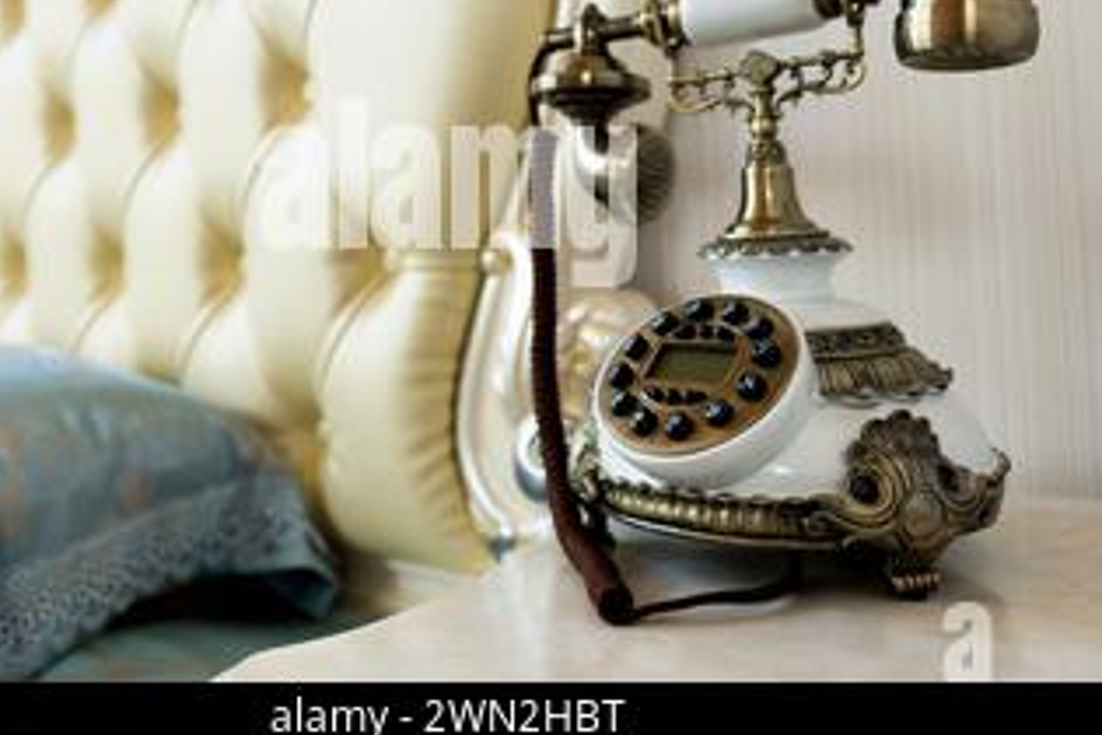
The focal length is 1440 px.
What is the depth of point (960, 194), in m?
0.894
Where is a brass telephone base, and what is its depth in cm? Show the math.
Pixel: (844, 519)
Edge pixels: (582, 502), (998, 505)
Apparent size = √((998 - 582)² + (505 - 502)²) = 416 px
True size ≈ 18.0 cm
Distance = focal length × true size / apparent size = 1440 × 18.0 / 416 = 62.3 cm
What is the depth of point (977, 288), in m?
0.889
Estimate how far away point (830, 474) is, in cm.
62.4
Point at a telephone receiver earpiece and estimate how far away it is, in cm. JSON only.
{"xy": [967, 12], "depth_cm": 64.3}
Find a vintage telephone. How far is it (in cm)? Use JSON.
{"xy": [774, 323], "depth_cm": 66.2}
